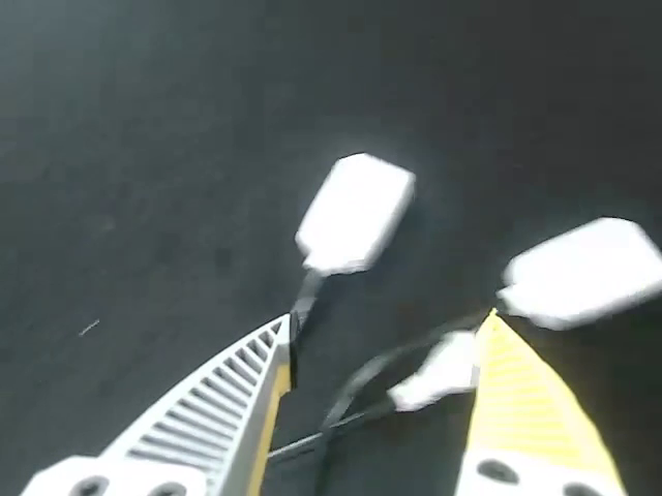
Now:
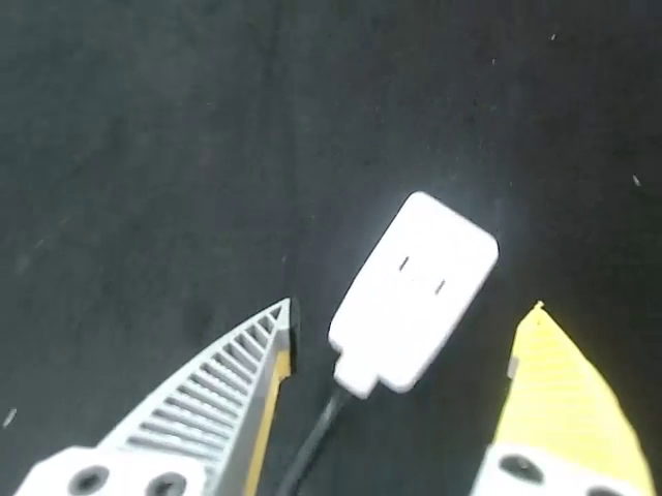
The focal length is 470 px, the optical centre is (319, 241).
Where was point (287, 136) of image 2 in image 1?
[278, 133]
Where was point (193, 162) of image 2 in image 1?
[217, 152]
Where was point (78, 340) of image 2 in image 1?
[136, 266]
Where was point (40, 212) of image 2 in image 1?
[114, 189]
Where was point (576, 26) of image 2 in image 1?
[459, 57]
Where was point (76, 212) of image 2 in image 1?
[138, 187]
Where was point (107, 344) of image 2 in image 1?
[156, 266]
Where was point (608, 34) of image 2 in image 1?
[480, 60]
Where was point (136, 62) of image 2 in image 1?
[180, 99]
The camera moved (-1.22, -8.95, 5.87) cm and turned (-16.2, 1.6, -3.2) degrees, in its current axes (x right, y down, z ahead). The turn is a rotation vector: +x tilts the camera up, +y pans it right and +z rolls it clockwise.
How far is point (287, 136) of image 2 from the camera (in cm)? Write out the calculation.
Match in image 1: (278, 133)
Lens distortion: small
With the camera's turn undone = (278, 133) rotated by (16.2, -1.6, 3.2) degrees = (270, -24)
Disparity in y = -24 − 136 = -160 px
Pixels from centre = -24 − 241 = -265 px
Depth = (focal length × move down − pixels from centre × move ahead) ÷ disparity = (470 × (-8.95) − (-265) × 5.87) ÷ (-160) = (-4206.5 − (-1555.55)) ÷ (-160) = -2650.95 ÷ (-160) = 16.6 cm
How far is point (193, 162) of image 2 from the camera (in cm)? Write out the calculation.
Match in image 1: (217, 152)
Lens distortion: small
With the camera's turn undone = (217, 152) rotated by (16.2, -1.6, 3.2) degrees = (201, -6)
Disparity in y = -6 − 162 = -168 px
Pixels from centre = -6 − 241 = -247 px
Depth = (focal length × move down − pixels from centre × move ahead) ÷ disparity = (470 × (-8.95) − (-247) × 5.87) ÷ (-168) = (-4206.5 − (-1449.89)) ÷ (-168) = -2756.61 ÷ (-168) = 16.4 cm
